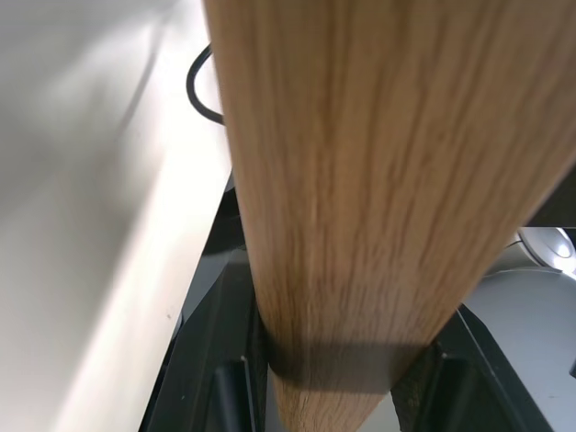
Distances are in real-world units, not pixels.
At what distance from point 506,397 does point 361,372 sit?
0.91 inches

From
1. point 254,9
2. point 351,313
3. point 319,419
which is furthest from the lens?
point 319,419

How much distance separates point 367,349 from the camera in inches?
2.42

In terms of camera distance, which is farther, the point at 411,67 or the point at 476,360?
the point at 476,360

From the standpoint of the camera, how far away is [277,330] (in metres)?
0.06

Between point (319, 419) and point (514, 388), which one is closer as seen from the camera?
point (514, 388)

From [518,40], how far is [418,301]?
0.04 metres

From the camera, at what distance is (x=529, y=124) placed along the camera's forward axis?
4.0cm

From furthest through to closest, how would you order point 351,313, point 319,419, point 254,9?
point 319,419
point 351,313
point 254,9

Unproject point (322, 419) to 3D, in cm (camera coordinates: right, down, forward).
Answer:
(0.8, 4.9, 8.6)

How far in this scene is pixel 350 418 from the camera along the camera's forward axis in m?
0.09

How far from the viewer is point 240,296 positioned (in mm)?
67

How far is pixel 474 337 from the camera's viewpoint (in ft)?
0.21

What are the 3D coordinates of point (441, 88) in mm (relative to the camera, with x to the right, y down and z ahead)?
(16, -13, 38)

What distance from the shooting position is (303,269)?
0.05 metres

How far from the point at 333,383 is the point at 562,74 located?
0.199ft

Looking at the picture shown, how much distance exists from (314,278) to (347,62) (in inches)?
1.15

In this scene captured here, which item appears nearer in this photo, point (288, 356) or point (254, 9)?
point (254, 9)

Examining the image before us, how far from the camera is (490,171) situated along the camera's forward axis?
0.04 m

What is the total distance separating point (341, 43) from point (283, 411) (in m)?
0.09

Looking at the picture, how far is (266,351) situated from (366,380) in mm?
20

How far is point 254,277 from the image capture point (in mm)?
60

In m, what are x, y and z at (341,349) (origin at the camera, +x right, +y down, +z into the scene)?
(0.009, 0.023, 0.062)
